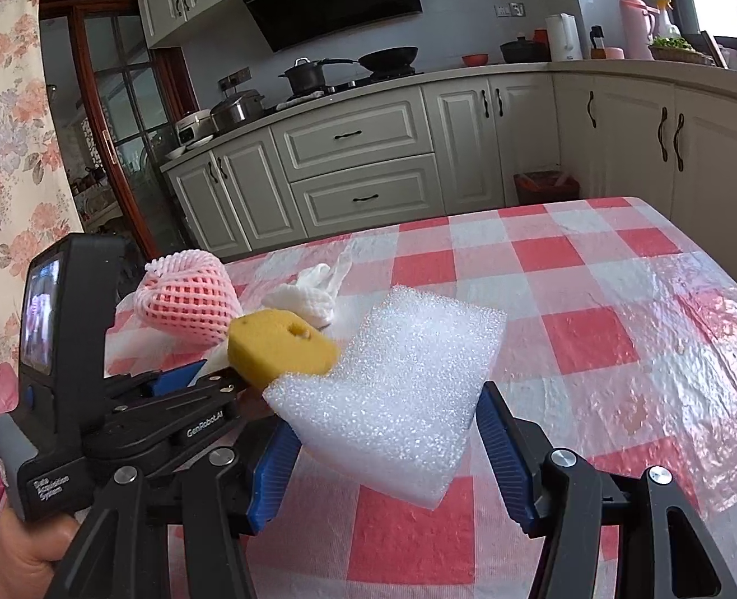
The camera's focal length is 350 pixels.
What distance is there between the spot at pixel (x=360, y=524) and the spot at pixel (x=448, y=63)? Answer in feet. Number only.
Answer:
6.8
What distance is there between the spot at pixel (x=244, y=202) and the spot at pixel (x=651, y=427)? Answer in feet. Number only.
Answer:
6.4
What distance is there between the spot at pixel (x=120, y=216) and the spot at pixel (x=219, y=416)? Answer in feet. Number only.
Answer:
7.0
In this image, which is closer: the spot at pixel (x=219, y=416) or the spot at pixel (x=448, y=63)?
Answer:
spot at pixel (x=219, y=416)
